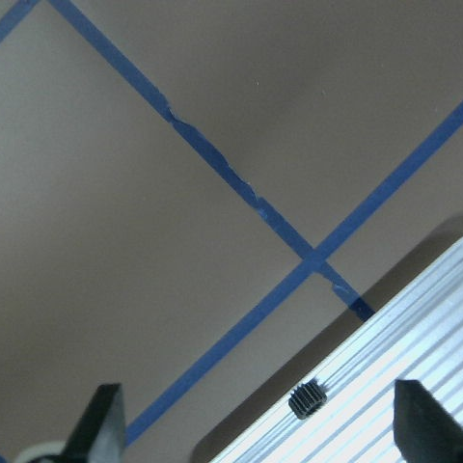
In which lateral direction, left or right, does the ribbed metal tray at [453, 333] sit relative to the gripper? Right
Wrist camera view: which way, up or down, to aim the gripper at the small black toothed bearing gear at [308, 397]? Down
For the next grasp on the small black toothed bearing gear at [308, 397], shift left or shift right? Right
